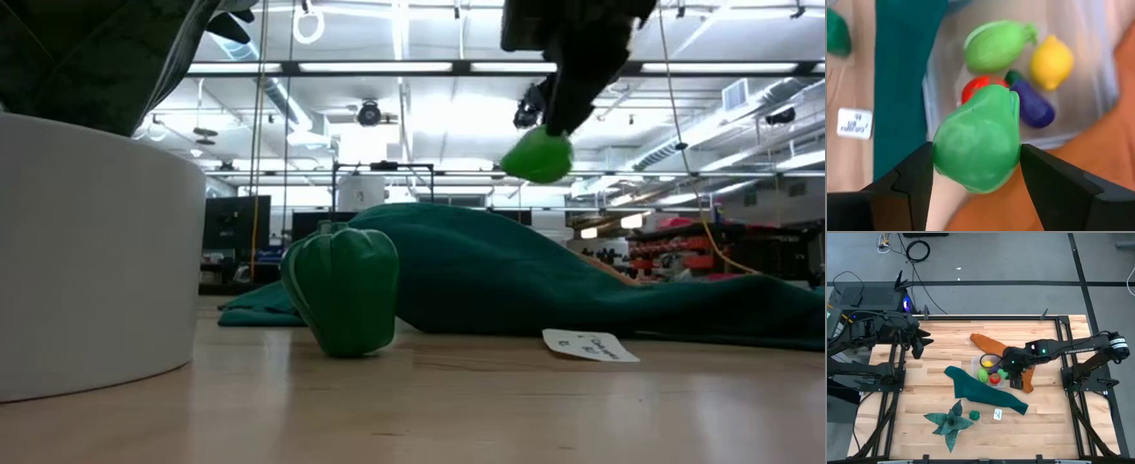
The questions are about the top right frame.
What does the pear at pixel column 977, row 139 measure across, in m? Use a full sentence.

The estimated width of the pear at pixel column 977, row 139 is 0.044 meters.

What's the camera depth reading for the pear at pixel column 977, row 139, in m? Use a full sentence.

From the viewpoint of this photo, the pear at pixel column 977, row 139 is 0.100 meters away.

